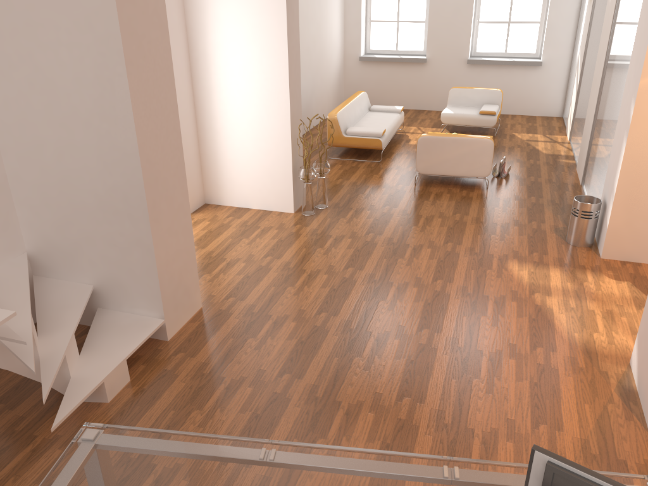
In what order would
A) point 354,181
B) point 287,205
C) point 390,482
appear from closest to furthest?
point 390,482 < point 287,205 < point 354,181

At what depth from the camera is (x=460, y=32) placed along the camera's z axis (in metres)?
10.5

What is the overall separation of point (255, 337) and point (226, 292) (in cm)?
73

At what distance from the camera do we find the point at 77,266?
4071 mm

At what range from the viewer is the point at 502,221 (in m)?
6.06

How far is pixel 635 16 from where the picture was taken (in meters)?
5.13

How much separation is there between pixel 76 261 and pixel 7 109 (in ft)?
3.66

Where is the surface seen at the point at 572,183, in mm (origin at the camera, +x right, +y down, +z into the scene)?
(3158, -752, 7136)

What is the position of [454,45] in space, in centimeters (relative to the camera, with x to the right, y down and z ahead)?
(248, -374, 1064)

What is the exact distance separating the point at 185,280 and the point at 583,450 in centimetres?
286

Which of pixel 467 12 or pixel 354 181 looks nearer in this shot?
pixel 354 181

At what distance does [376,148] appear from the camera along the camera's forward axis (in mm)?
8025

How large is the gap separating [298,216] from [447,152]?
6.71ft

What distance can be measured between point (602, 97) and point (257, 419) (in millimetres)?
5400

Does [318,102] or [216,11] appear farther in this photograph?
[318,102]

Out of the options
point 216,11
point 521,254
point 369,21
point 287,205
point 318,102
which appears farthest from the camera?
point 369,21

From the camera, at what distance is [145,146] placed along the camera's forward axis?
3560 mm

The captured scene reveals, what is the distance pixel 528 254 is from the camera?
5.33 metres

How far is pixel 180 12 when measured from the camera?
5.69m

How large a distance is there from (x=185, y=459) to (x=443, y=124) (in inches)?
352

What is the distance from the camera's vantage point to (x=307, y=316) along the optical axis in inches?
172

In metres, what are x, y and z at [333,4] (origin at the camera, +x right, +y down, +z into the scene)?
(0.17, -4.37, 10.30)

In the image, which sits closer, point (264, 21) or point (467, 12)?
point (264, 21)
